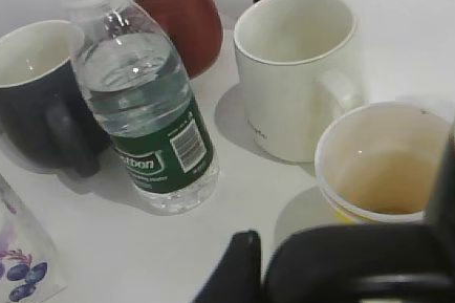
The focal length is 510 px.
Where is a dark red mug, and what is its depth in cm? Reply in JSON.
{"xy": [172, 3], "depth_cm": 40.3}
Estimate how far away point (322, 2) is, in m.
0.351
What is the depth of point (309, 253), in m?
0.088
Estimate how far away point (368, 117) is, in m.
0.273
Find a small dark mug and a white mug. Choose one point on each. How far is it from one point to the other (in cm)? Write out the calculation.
Small dark mug: pixel (30, 92), depth ≈ 34.0 cm
White mug: pixel (298, 71), depth ≈ 30.2 cm
Offset in the image plane ≈ 17.3 cm
Depth offset = 34.0 − 30.2 = 3.8 cm
Straight-line distance = √(offset in the image plane² + depth offset²) = √(17.3² + 3.8²) = 17.7 cm
